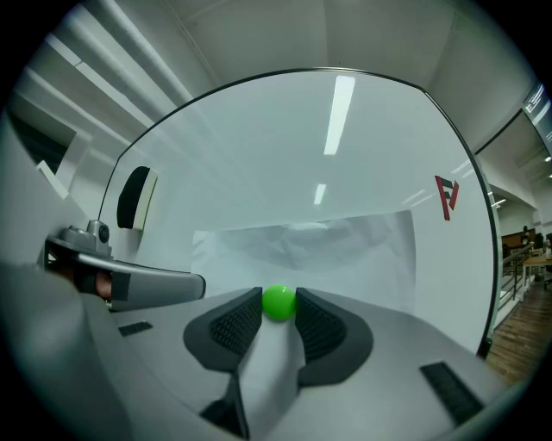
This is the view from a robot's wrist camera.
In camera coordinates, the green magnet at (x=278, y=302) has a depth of 0.10 m.
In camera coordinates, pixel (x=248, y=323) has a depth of 0.08 m.
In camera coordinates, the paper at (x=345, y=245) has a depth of 0.11 m.
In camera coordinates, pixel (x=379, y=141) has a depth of 0.12 m.
